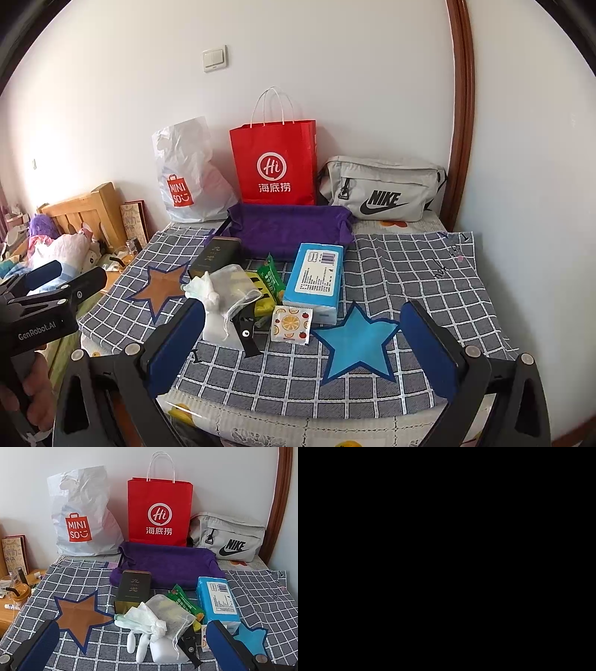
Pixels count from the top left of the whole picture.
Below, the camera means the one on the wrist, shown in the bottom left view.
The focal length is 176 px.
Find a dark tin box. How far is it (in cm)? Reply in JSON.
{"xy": [133, 590], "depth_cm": 41.2}
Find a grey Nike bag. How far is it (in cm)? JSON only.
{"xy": [228, 535], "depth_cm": 59.9}
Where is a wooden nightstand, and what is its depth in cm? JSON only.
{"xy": [1, 612], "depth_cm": 60.1}
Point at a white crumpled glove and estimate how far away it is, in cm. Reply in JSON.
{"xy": [141, 618], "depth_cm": 34.2}
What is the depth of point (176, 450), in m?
0.55
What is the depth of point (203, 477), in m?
0.61
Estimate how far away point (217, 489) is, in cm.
62.9
